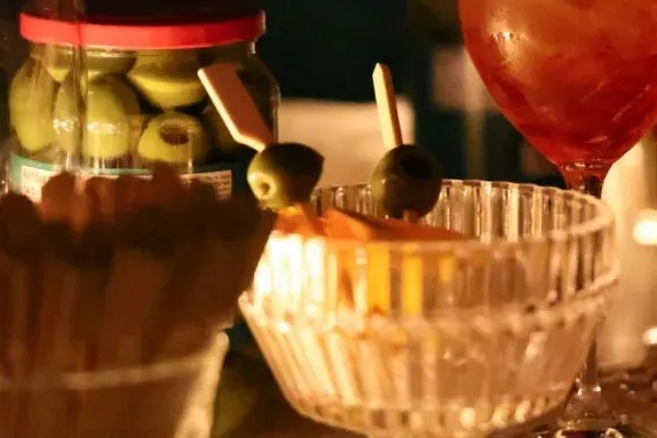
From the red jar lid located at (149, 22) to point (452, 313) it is 7.4 inches.
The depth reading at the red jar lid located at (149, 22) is 35.6 inches.
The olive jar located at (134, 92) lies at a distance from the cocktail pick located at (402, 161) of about 4.5 inches.
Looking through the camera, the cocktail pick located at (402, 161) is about 33.2 inches away.
